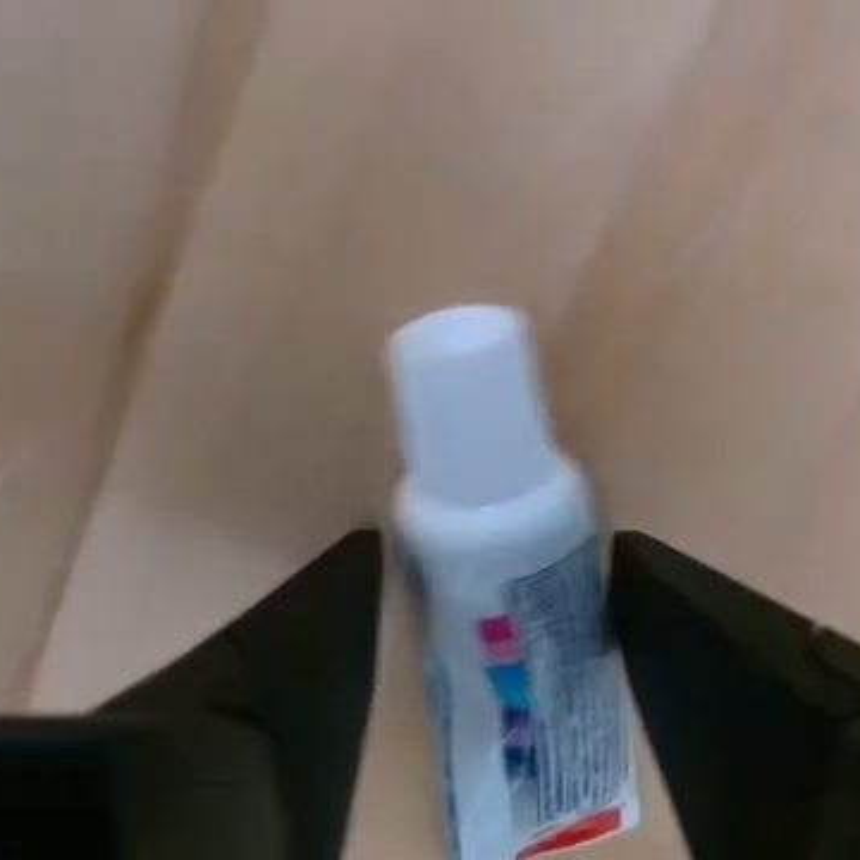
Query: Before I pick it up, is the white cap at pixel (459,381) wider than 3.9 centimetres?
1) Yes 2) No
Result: 2
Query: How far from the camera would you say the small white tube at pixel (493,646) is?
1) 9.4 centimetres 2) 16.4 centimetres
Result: 1
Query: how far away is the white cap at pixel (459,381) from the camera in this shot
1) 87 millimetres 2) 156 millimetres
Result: 1
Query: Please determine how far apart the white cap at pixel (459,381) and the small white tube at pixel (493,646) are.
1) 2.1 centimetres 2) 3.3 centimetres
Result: 2
